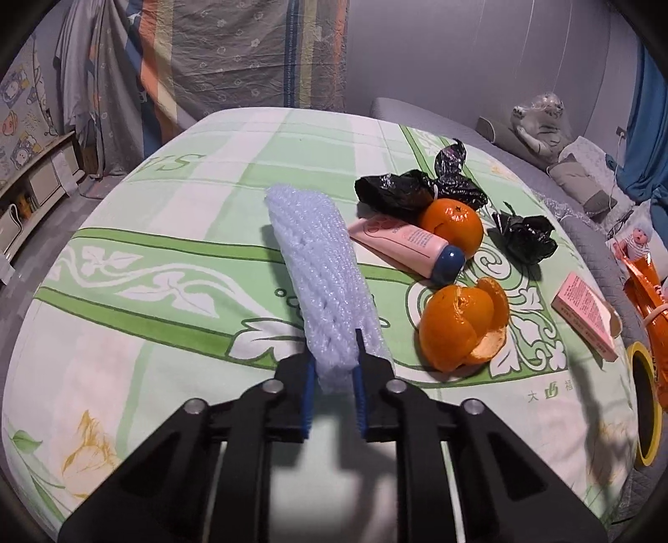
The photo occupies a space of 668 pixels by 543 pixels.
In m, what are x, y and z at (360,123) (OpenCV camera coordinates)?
(0.050, -0.284, 0.434)

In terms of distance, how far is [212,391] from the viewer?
0.110 meters

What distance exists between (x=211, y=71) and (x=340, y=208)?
1326 millimetres

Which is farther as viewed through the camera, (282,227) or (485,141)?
(485,141)

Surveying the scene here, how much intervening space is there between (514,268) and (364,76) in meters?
1.724

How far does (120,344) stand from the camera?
0.367 ft

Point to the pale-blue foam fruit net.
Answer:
(321, 271)

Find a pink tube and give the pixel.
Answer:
[404,245]

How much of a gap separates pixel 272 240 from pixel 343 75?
51.46 inches

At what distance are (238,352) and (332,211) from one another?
0.102 m

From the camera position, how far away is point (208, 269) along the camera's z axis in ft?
0.536

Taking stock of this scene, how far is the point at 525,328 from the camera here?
0.558 feet

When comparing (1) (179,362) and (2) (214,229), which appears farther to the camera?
(2) (214,229)

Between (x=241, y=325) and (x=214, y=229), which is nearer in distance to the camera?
(x=241, y=325)

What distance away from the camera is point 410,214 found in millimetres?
217

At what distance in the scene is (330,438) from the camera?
0.344 feet

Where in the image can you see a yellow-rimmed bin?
(644, 406)

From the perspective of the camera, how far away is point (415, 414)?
0.065m

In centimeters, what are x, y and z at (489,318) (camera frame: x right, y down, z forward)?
(10.1, 3.0, 14.4)

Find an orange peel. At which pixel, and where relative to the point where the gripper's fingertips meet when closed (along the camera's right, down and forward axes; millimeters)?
(463, 331), offset (72, -2, -4)

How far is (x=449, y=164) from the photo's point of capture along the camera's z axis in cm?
27.1

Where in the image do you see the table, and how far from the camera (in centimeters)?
(167, 201), 21.0 centimeters
